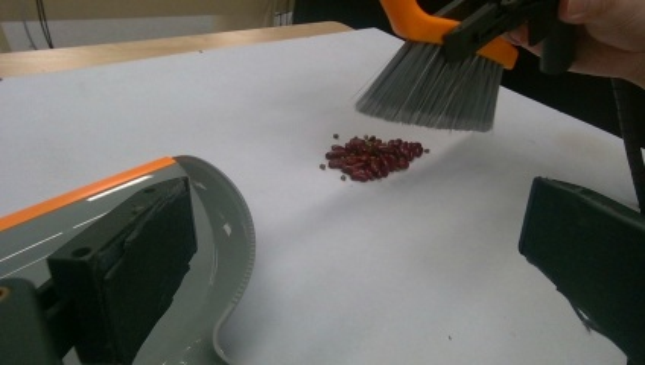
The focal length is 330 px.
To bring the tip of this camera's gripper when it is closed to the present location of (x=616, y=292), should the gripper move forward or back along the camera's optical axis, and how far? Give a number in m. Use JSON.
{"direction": "back", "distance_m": 0.039}

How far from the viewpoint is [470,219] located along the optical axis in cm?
28.0

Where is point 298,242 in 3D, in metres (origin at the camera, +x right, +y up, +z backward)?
(-0.016, -0.041, -0.226)

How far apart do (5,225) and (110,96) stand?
17.0 cm

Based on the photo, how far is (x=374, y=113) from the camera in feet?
0.780

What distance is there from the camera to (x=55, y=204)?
0.656 ft

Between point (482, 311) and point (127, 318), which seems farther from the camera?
point (482, 311)

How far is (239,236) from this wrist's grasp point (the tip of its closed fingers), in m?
0.103

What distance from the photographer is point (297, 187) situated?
0.267 m

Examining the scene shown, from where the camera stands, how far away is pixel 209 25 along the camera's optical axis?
1.589 metres

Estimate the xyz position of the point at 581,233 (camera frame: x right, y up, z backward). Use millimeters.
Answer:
(63, -12, -80)

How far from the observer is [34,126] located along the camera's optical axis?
259 millimetres

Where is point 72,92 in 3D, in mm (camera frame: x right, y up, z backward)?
(-233, 84, -305)

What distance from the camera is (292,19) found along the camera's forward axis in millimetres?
1539

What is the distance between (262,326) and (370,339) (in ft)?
0.199

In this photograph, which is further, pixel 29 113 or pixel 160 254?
pixel 29 113

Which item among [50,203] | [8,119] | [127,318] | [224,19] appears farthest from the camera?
[224,19]

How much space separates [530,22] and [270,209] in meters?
0.229

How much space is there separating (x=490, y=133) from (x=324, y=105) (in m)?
0.214

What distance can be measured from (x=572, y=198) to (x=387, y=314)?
0.142 metres

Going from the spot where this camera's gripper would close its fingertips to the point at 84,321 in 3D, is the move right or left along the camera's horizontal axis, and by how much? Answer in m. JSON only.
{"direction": "left", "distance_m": 0.050}

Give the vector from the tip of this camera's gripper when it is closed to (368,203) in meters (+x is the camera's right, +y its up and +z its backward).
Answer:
(0.028, -0.015, -0.159)

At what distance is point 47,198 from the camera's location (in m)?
0.210

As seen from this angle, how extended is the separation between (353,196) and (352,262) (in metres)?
0.065

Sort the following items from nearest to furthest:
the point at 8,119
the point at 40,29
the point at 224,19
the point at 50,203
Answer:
the point at 50,203 → the point at 8,119 → the point at 40,29 → the point at 224,19

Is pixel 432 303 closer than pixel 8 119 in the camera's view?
Yes

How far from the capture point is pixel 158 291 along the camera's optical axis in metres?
0.070
